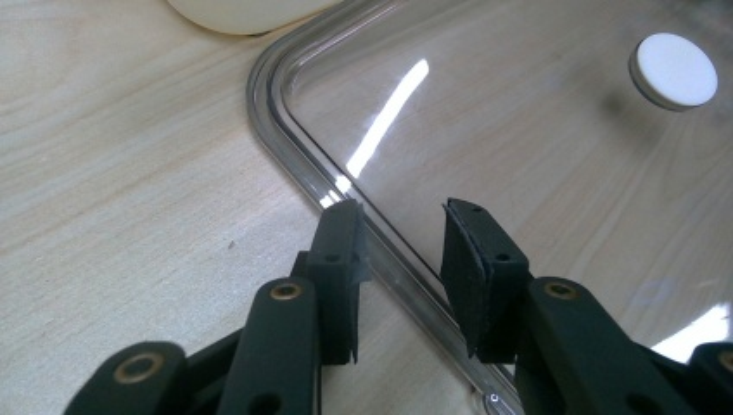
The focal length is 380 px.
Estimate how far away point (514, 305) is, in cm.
7.1
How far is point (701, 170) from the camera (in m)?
0.177
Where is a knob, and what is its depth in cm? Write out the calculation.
Position in the image: (675, 71)
Endpoints: (641, 41), (702, 102)
Span in pixels = sqrt((702 - 641)^2 + (102 - 41)^2) = 86 px
Actual span ≈ 3.8 cm
Depth = focal length * actual span / span in pixels = 380 * 3.8 / 86 = 16.8 cm
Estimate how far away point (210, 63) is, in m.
0.131
